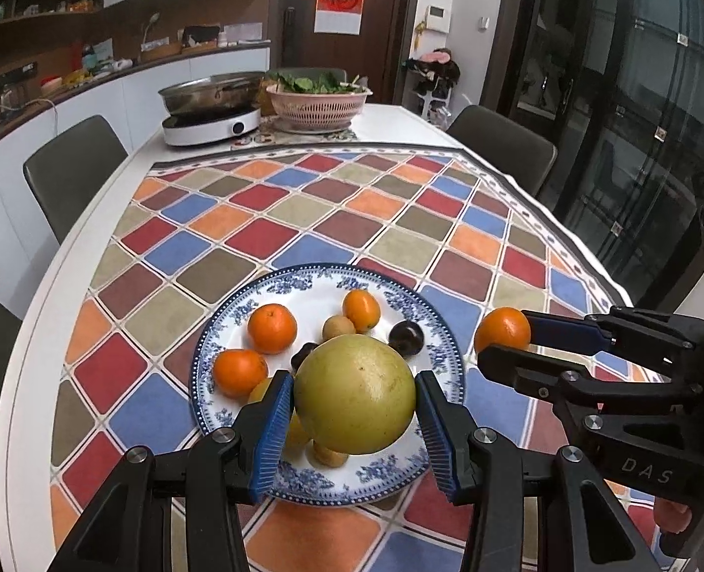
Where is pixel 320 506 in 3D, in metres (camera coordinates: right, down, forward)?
(-0.020, 0.136, 0.153)

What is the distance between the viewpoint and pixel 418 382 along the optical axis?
4.26 inches

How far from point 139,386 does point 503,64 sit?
2.105 metres

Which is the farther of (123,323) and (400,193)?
(400,193)

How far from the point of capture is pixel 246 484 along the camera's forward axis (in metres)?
0.059

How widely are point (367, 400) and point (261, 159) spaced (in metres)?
0.548

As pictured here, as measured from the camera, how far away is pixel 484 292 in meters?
0.321

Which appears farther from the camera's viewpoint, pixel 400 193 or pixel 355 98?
pixel 355 98

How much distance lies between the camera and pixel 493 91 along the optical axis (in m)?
1.456

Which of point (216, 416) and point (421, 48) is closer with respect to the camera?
point (216, 416)

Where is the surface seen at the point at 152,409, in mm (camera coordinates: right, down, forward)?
(-160, 97, 193)

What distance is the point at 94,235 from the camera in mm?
342

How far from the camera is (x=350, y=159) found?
0.549 meters

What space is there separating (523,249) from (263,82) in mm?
706

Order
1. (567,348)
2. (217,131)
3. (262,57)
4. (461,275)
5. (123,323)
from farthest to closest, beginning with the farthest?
(262,57)
(217,131)
(461,275)
(123,323)
(567,348)

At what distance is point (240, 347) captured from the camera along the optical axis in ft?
0.781

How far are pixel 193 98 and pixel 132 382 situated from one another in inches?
23.28

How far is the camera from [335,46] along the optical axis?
1720mm

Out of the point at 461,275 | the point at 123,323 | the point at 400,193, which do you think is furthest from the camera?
the point at 400,193

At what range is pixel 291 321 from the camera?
9.39 inches

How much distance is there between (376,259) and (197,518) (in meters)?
0.315

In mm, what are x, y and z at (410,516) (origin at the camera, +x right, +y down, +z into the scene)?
(39, 154, 160)

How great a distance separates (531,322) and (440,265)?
20.3 centimetres
